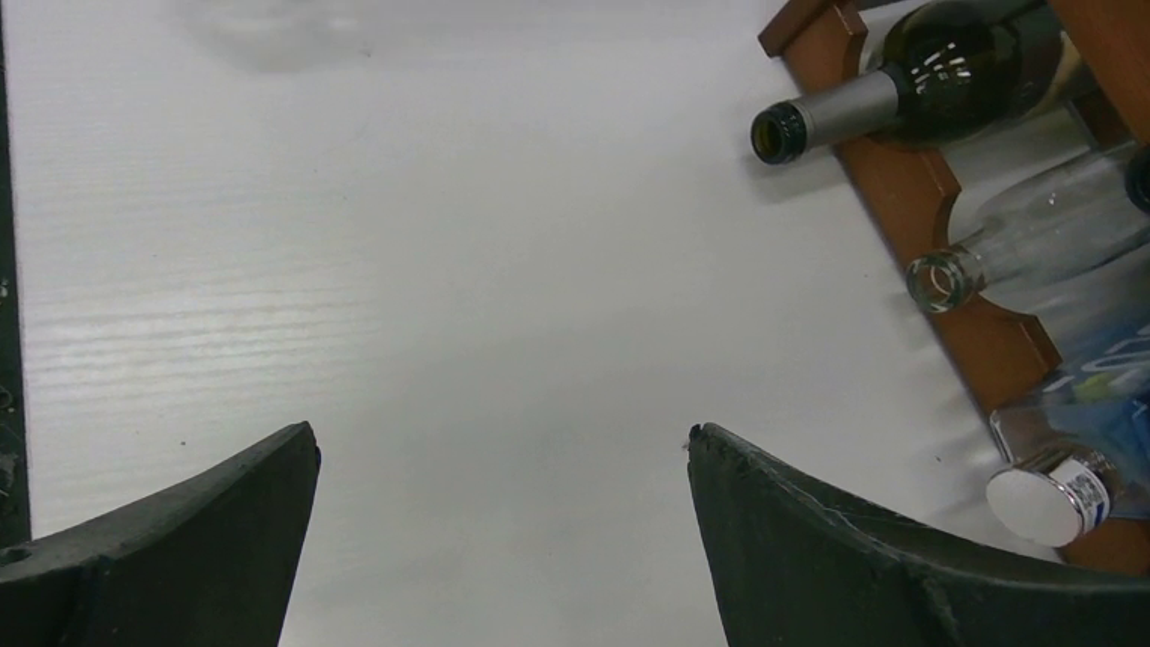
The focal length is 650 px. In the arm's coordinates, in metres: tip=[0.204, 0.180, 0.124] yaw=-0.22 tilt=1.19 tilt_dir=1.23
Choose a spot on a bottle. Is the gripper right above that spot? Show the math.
Bottle: at (1063, 223)
Spot straight below the gripper: (421, 486)
Error right in the image ≈ 0.294 m
Error up in the image ≈ 0.124 m
Image right, in the arm's axes = (cos(yaw), sin(yaw)) = (cos(-0.22), sin(-0.22)) = (0.976, -0.218)
Image up, in the arm's axes = (-sin(yaw), cos(yaw)) = (0.218, 0.976)
Move = error right × image right + error up × image up = 0.294 × (0.976, -0.218) + 0.124 × (0.218, 0.976) = (0.314, 0.057) m
New position = tip + move = (0.204, 0.180) + (0.314, 0.057) = (0.518, 0.237) m
Distance to move = √(0.314² + 0.057²) = 0.319 m
Lined up (within 0.02 m)? 0.319 ≥ 0.02, so no
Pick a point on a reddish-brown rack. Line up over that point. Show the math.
Reddish-brown rack: at (1001, 352)
Spot straight below the gripper: (421, 486)
Error right in the image ≈ 0.282 m
Error up in the image ≈ 0.069 m
Image right, in the arm's axes = (cos(yaw), sin(yaw)) = (cos(-0.22), sin(-0.22)) = (0.976, -0.218)
Image up, in the arm's axes = (-sin(yaw), cos(yaw)) = (0.218, 0.976)
Move = error right × image right + error up × image up = 0.282 × (0.976, -0.218) + 0.069 × (0.218, 0.976) = (0.290, 0.006) m
New position = tip + move = (0.204, 0.180) + (0.290, 0.006) = (0.494, 0.186) m
Distance to move = √(0.290² + 0.006²) = 0.290 m
Lined up before moving (within 0.02 m)? 0.290 ≥ 0.02, so no
